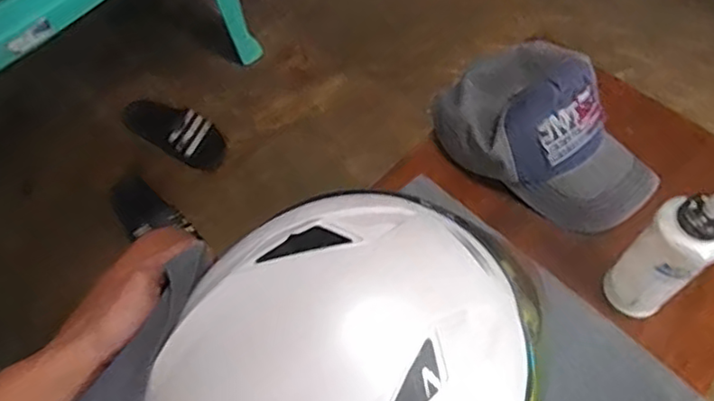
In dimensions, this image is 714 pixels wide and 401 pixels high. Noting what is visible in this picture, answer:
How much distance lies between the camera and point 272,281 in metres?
0.40

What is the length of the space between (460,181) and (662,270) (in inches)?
9.58

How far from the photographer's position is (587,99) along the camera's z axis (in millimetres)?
703

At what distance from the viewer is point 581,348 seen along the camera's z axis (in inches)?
24.71

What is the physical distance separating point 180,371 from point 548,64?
54.5 centimetres

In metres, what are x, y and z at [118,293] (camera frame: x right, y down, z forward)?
(-0.168, 0.066, 0.444)

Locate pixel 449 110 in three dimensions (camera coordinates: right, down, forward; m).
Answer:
(0.104, -0.102, 0.722)

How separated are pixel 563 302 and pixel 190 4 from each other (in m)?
1.27

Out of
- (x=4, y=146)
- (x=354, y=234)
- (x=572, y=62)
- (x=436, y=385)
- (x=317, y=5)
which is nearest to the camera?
(x=436, y=385)

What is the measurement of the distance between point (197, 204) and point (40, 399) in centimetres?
91.5

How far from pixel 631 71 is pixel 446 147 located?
38.93 inches

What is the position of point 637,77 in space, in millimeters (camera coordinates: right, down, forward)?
(666, -292, 1516)

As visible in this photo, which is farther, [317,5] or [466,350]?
[317,5]

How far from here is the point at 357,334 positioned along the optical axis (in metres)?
0.38

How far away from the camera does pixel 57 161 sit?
1.33 metres

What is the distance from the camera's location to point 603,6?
64.09 inches

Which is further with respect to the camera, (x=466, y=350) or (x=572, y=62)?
(x=572, y=62)

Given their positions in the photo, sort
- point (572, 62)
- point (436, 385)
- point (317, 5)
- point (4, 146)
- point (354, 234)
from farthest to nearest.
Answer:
1. point (317, 5)
2. point (4, 146)
3. point (572, 62)
4. point (354, 234)
5. point (436, 385)

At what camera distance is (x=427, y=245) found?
1.399ft

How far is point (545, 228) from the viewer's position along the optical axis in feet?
2.33

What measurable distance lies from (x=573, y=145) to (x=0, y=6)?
862 millimetres

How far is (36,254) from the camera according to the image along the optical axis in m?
1.28

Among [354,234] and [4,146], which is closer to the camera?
[354,234]
